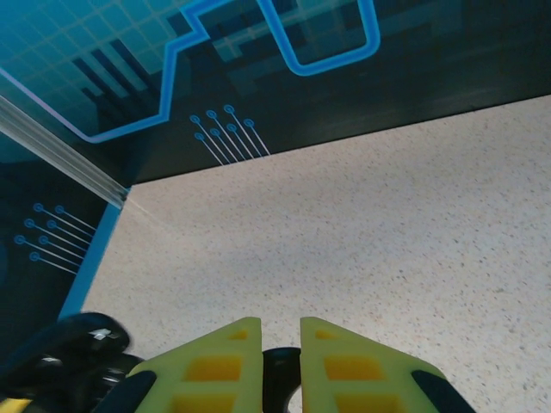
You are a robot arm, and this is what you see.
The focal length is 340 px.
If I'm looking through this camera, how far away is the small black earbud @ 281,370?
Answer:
87 millimetres
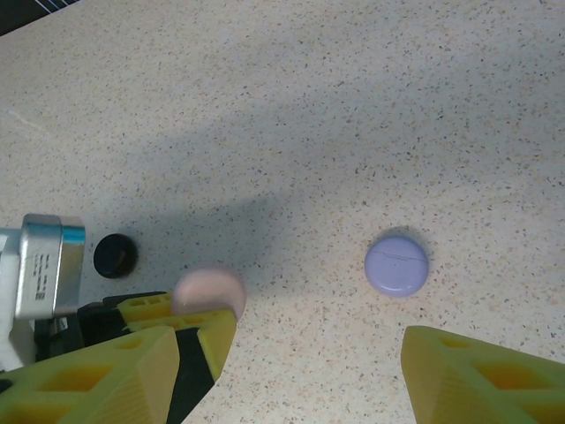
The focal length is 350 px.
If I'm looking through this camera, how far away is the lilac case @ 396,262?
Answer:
269 millimetres
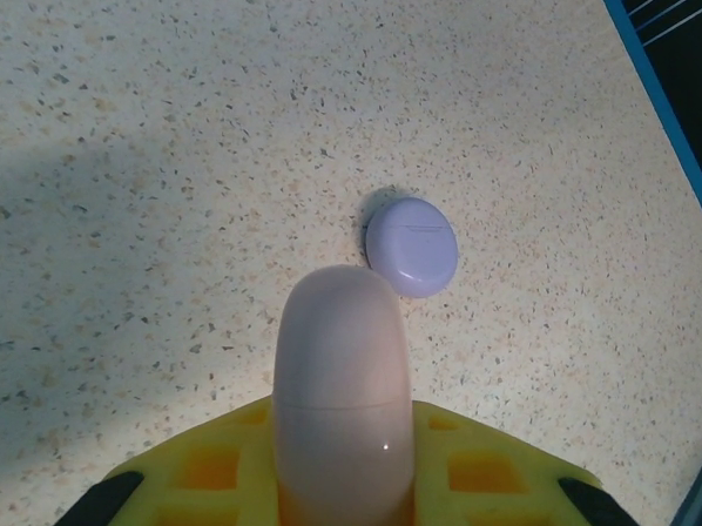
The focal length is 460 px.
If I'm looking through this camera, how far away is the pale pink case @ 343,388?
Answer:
60 millimetres
